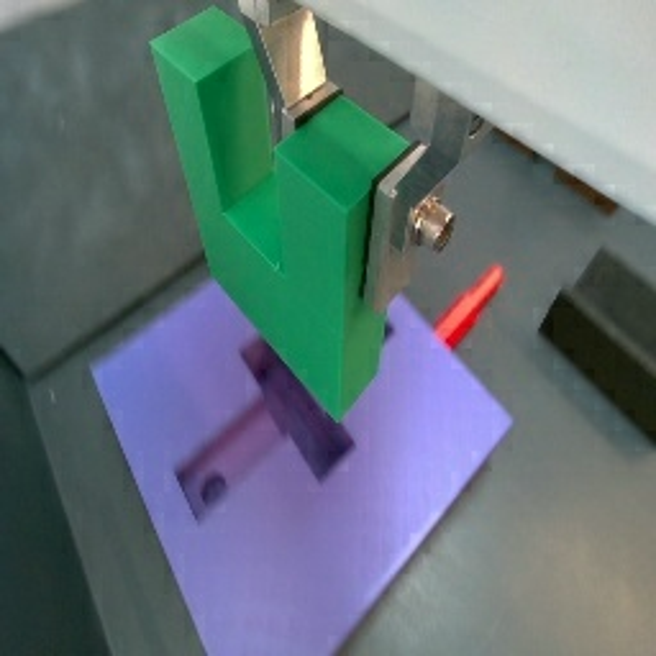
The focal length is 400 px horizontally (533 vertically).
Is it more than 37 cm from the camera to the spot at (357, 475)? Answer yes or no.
No
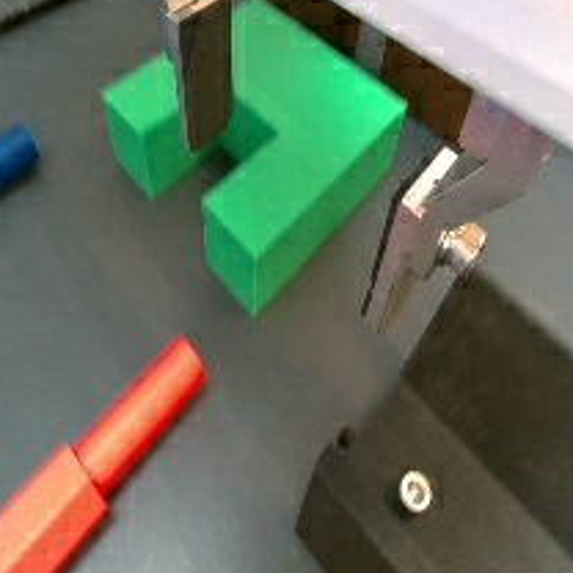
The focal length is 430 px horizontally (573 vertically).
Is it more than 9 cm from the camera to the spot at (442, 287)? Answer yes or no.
Yes
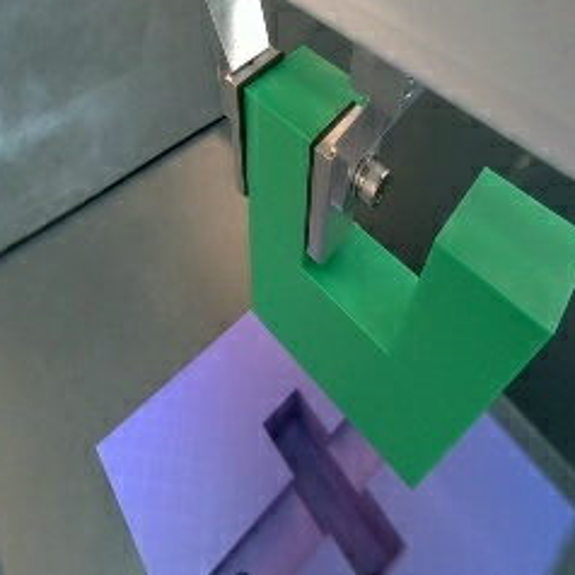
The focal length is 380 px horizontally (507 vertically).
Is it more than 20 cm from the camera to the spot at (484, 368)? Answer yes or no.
No
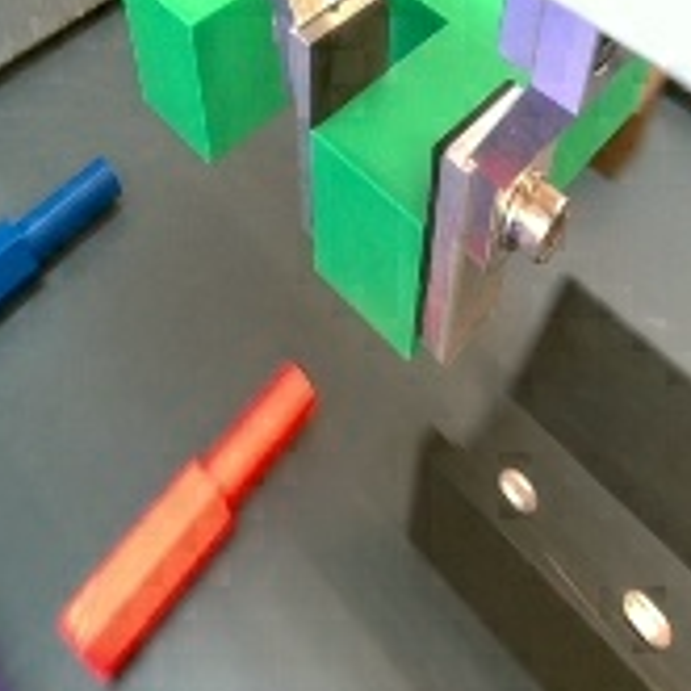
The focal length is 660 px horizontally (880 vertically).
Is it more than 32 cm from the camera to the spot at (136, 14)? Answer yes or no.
No
